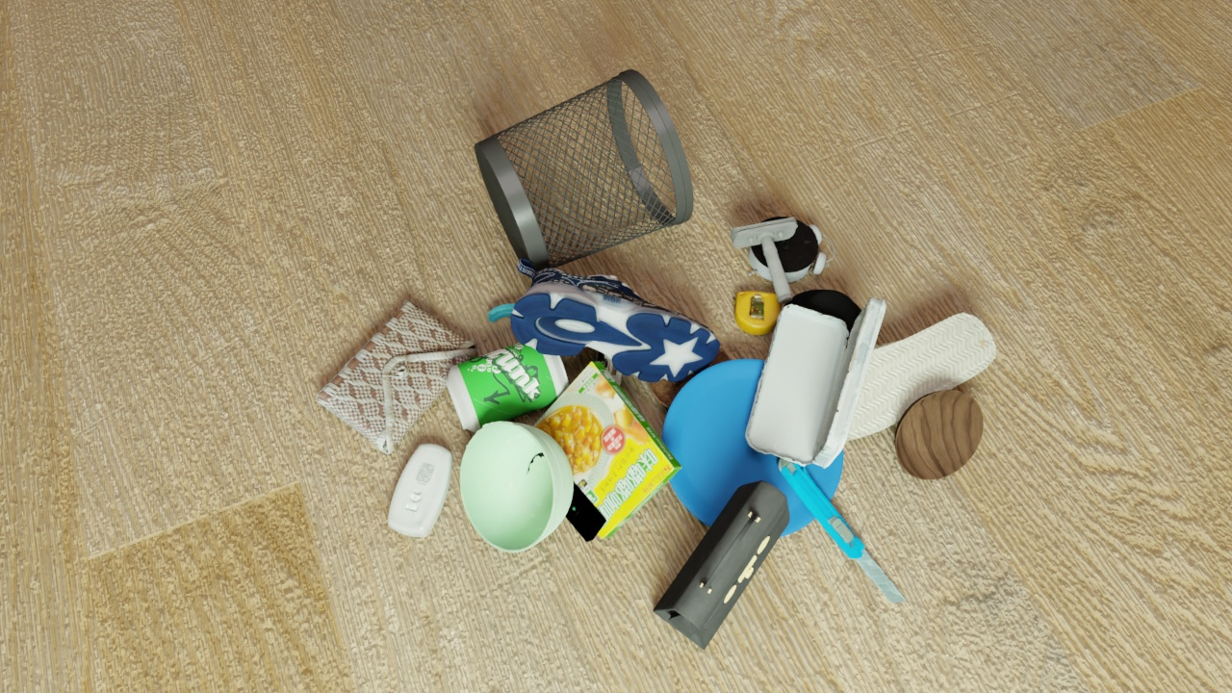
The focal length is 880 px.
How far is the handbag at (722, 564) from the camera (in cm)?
93.7
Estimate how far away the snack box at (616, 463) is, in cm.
105.7
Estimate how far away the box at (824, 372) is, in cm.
105.2
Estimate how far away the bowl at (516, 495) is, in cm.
103.2
